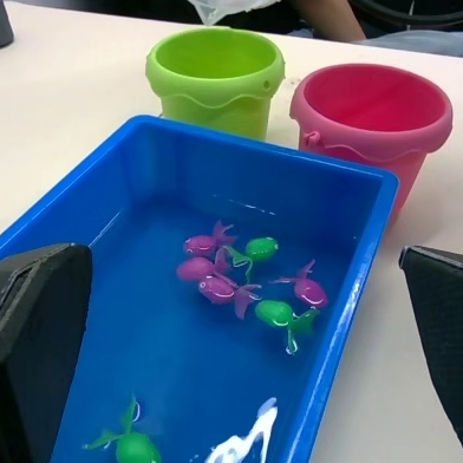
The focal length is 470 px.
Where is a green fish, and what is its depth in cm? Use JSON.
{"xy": [276, 313], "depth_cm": 27.9}
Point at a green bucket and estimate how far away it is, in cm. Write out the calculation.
Pixel: (201, 85)
Opposite edges: (148, 61), (276, 91)
Apparent size = √((276 - 148)² + (91 - 61)²) = 131 px
True size ≈ 10.6 cm
Depth = focal length × true size / apparent size = 470 × 10.6 / 131 = 38.0 cm
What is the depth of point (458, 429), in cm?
8.0
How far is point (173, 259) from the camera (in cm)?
34.5
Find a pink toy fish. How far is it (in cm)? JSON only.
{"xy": [203, 245], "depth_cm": 33.6}
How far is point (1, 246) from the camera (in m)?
0.248
